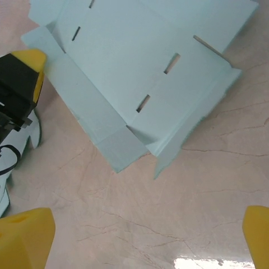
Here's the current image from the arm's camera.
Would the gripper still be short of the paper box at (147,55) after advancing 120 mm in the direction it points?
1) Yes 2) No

1

